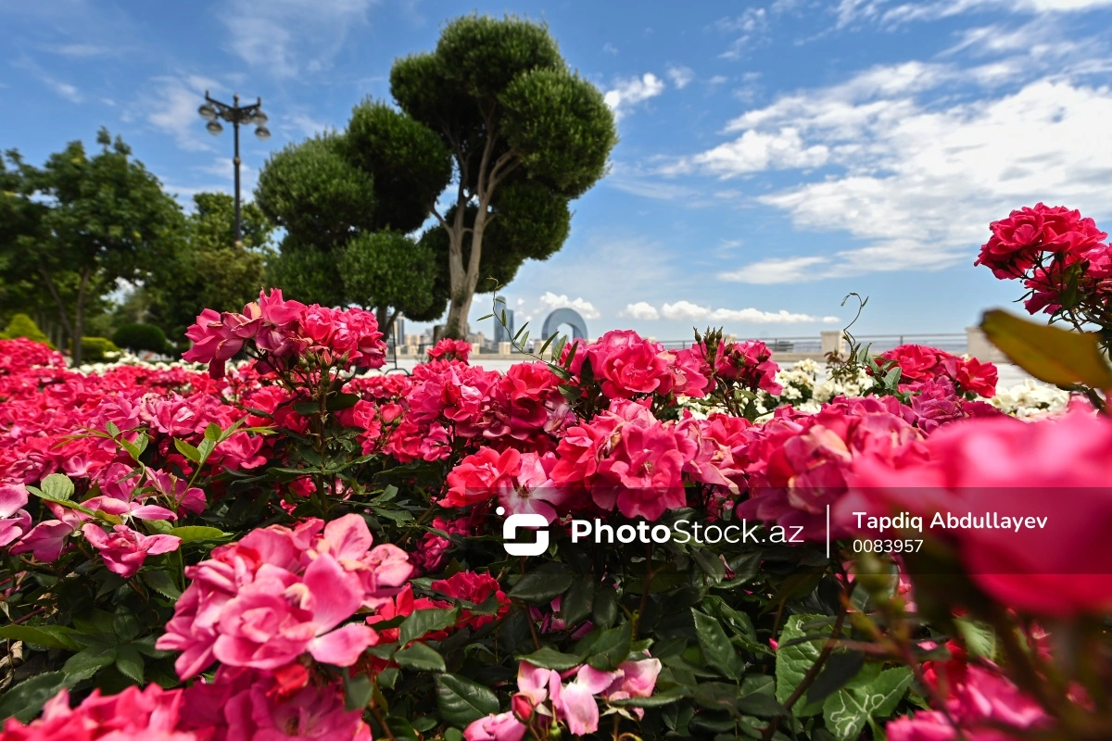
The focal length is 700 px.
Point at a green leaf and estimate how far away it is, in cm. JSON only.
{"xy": [796, 662], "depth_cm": 36.5}
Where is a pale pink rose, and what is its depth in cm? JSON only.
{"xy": [294, 618], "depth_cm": 31.0}
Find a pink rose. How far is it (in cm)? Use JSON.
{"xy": [127, 546], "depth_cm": 39.1}
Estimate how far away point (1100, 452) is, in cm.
25.2
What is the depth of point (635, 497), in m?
0.358
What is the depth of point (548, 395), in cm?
44.4
